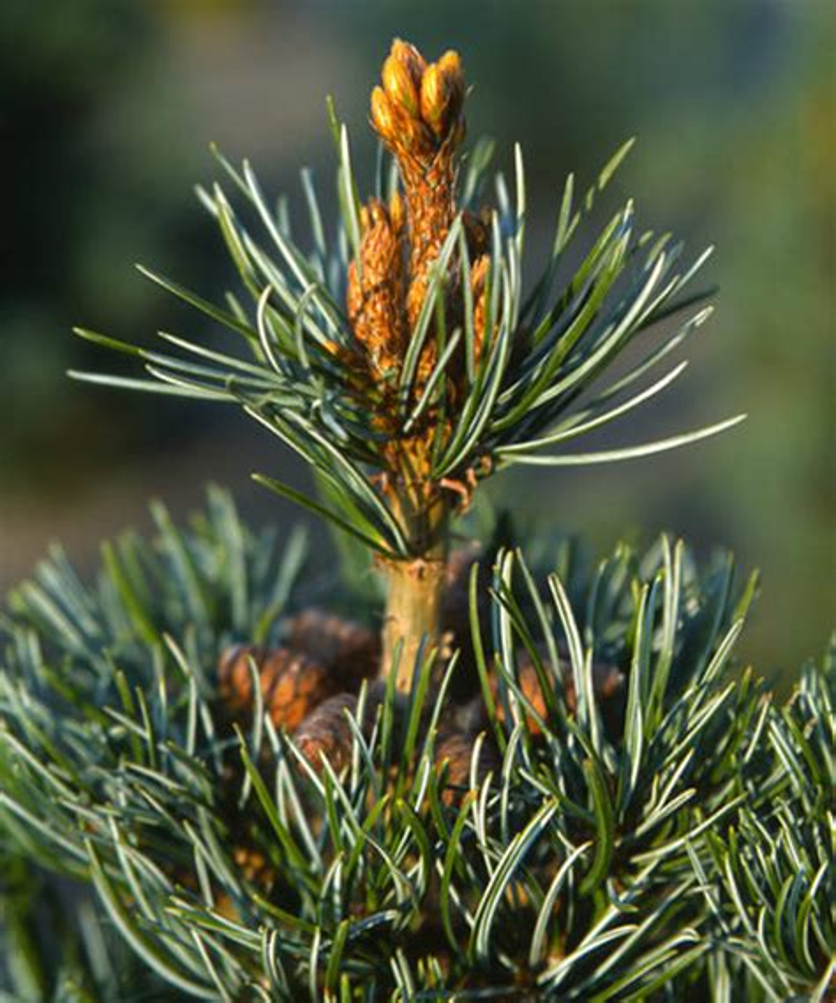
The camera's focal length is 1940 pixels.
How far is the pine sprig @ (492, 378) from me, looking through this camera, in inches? 10.2in
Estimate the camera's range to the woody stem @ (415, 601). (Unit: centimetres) 28.5cm
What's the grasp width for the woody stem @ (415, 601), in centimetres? 0.8cm
